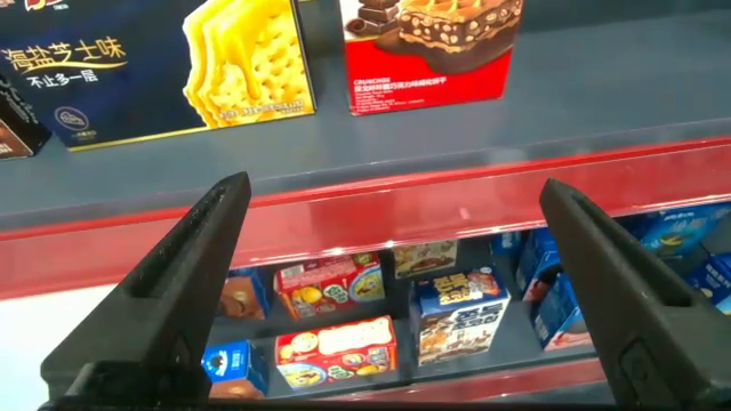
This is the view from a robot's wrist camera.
The camera sees point (x=71, y=377) at a depth of 63 millimetres.
From the lens, the dark blue cracker box @ (x=171, y=69) is about 205 millimetres away.
Of point (x=30, y=17) and point (x=260, y=375), the camera is farther from point (x=260, y=375).
The picture puts the wafer box @ (x=428, y=51) at a depth of 208 millimetres.
